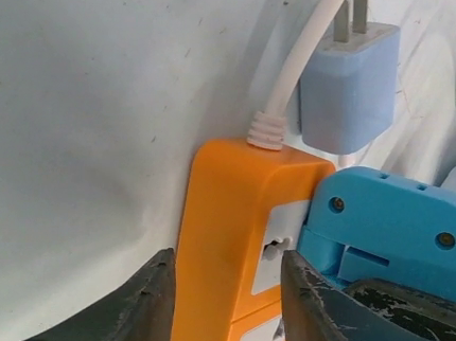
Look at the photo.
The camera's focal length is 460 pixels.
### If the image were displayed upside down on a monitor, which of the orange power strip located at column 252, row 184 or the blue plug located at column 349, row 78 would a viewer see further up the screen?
the orange power strip

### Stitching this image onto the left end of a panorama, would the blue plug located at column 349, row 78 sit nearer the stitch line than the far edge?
yes

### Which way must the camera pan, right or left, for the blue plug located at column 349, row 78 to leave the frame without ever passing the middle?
left

